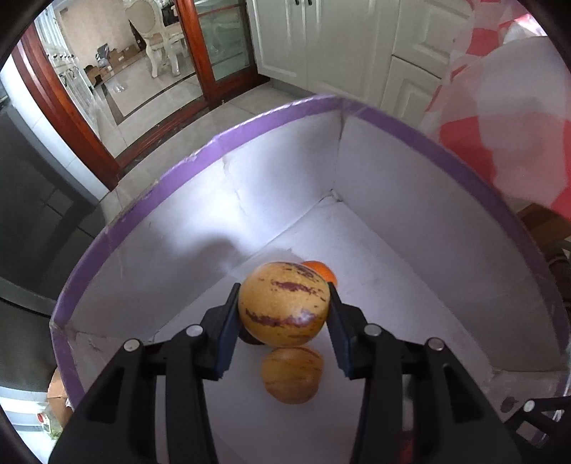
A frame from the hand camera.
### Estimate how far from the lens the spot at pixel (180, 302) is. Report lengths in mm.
165mm

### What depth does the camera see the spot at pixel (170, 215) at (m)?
0.111m

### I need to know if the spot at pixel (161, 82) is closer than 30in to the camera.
no

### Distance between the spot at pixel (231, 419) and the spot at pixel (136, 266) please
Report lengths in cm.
14.3cm

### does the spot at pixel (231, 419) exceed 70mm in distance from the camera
yes

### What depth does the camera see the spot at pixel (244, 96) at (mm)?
1099mm

